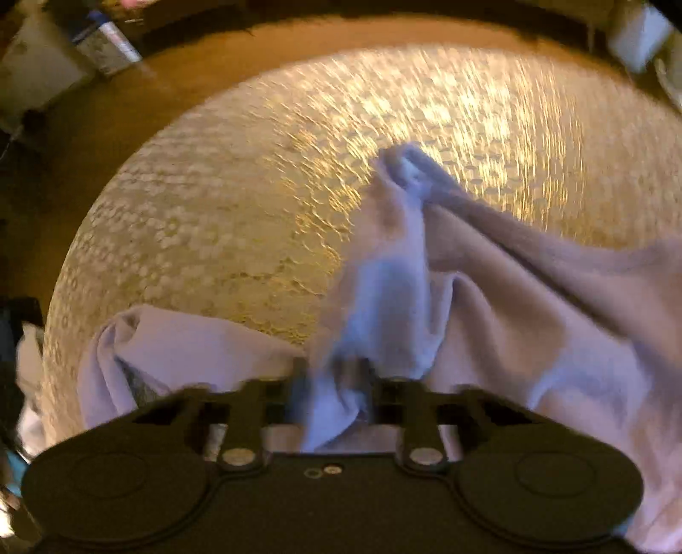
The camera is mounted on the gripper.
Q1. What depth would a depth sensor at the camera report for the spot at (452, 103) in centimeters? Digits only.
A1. 21.2

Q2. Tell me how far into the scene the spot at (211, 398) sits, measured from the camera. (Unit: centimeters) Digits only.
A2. 7.9

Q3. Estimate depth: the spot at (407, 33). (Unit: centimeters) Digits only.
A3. 87.7

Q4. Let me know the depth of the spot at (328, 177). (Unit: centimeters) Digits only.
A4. 22.2

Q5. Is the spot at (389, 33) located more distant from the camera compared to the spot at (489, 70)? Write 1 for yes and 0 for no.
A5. 1

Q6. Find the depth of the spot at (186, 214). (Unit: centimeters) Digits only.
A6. 24.5

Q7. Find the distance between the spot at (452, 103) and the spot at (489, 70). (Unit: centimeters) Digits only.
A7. 6.6

